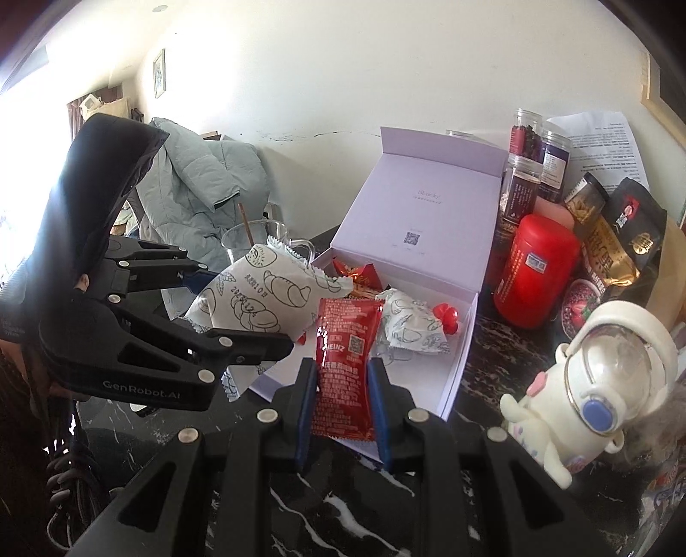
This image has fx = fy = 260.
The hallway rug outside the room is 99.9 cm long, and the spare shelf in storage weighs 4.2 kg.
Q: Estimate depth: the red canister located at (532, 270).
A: Approximately 0.279 metres
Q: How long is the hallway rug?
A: 99.9 cm
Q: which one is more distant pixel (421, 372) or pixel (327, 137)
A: Pixel (327, 137)
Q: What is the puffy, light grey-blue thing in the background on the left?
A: A padded jacket
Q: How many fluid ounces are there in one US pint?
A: One US pint contains 16 US fluid ounces.
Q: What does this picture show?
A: It shows robotic-style grippers holding packets above an open lavender box on a cluttered dark surface.
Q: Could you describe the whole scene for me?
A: Black grippers are handling wrapped packets over an open pale purple box on a dark, marble-patterned surface. Jars, a red container, some pouches and a white bottle with a handle stand to the right. A light grey-blue padded jacket and a pale wall are in the background.
